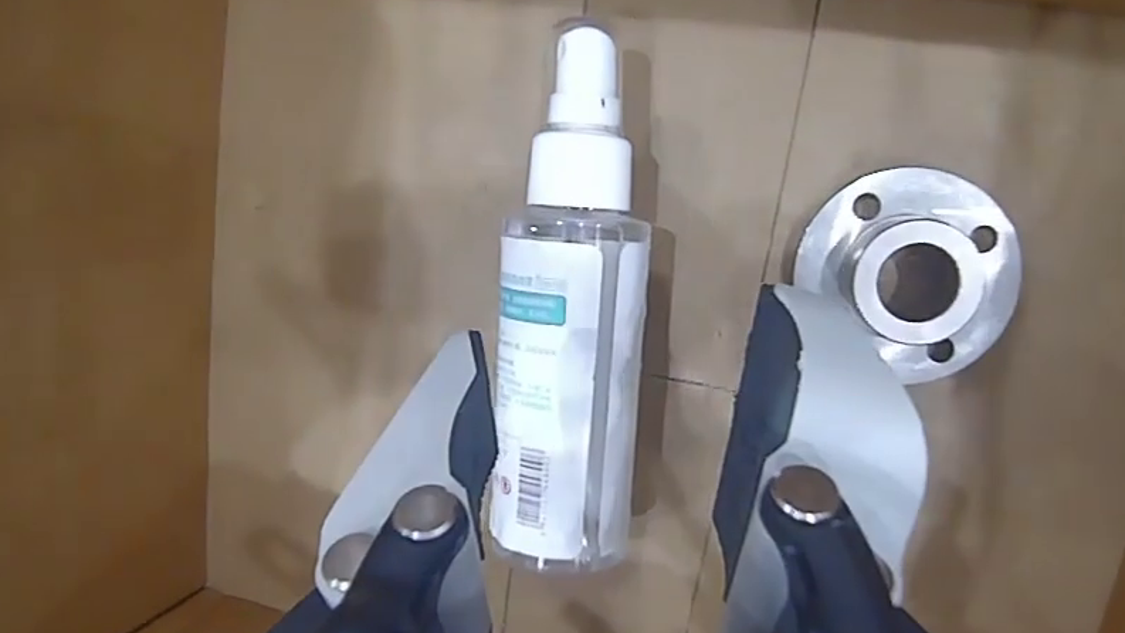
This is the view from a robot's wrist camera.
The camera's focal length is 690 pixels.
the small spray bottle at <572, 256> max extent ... 134 millimetres
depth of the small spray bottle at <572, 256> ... 152 millimetres
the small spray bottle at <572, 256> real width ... 34 millimetres
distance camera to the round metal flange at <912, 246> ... 169 millimetres
